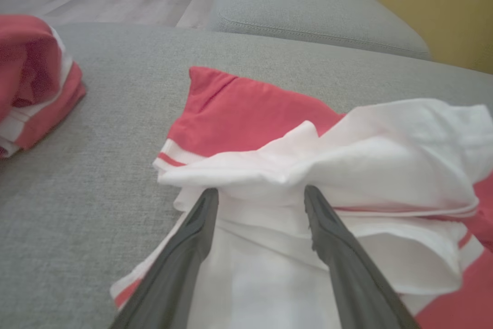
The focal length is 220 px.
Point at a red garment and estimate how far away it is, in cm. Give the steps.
Position in the image: (25, 87)
Edges: (26, 16), (26, 148)
Apparent size = 148 - 16 = 132 px
True size ≈ 7.5 cm
Depth = focal length · true size / apparent size = 220 · 7.5 / 132 = 12.5 cm
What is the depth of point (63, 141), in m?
0.137
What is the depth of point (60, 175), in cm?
12.2
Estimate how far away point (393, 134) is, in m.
0.093
